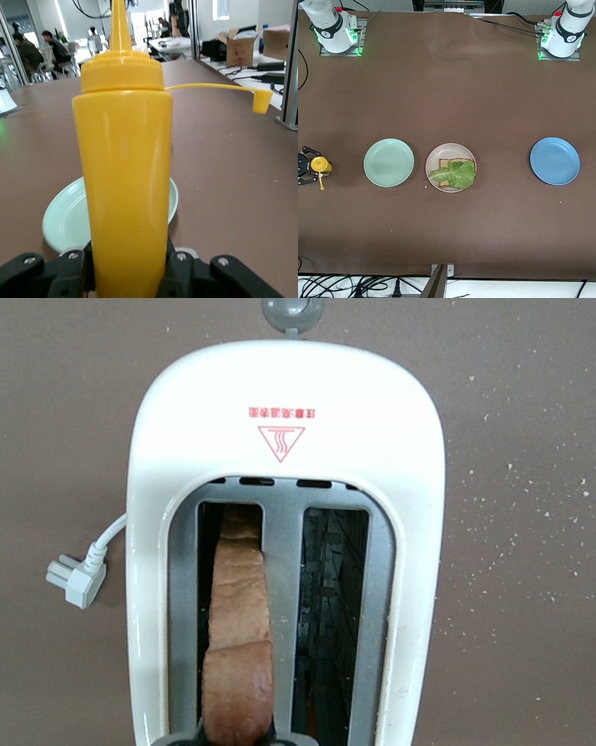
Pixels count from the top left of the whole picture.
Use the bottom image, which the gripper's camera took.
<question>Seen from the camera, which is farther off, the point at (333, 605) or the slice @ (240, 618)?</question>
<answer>My answer is the point at (333, 605).</answer>
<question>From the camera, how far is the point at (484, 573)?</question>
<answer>Roughly 35.4 cm from the viewpoint.</answer>
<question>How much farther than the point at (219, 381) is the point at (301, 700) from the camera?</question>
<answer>My estimate is 3.8 cm.</answer>
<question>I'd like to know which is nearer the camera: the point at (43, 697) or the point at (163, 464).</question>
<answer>The point at (163, 464), by the look of it.</answer>
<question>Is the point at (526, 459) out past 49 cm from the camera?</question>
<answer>no</answer>
